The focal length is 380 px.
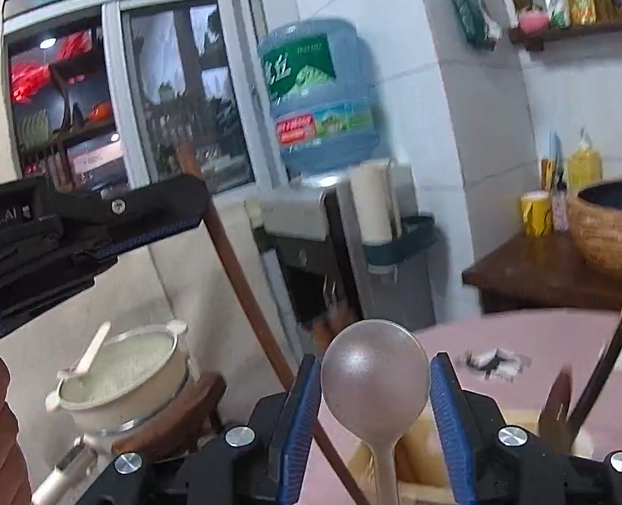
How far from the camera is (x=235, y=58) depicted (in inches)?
40.75

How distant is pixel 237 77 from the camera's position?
1052 millimetres

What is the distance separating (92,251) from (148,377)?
55.7cm

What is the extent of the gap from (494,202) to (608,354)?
80.6 centimetres

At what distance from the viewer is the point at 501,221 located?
35.63 inches

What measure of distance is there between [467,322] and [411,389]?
0.56m

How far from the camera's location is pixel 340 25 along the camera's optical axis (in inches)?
31.68

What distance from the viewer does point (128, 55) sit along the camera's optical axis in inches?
34.92

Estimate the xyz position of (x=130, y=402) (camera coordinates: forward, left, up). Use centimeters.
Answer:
(56.4, 31.6, -24.6)

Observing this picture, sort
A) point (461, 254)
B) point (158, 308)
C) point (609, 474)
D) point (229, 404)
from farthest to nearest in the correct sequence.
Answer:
point (229, 404)
point (158, 308)
point (461, 254)
point (609, 474)

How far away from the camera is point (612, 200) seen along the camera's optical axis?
27.37 inches

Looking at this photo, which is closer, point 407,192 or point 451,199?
point 451,199

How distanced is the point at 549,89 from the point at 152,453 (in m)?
1.27

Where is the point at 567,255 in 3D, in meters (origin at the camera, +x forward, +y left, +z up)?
(0.727, -0.577, -0.002)

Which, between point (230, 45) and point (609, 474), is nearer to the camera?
point (609, 474)

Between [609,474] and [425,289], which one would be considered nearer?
[609,474]

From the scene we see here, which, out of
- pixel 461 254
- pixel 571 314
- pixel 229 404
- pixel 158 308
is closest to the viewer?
pixel 571 314

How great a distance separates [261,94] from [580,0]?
3.084 feet

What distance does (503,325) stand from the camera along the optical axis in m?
0.56

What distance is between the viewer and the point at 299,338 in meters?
1.18

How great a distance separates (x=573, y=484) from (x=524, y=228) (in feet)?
3.44

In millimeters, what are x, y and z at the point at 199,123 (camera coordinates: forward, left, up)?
(1086, 347, 386)

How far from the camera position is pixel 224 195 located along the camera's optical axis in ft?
3.60
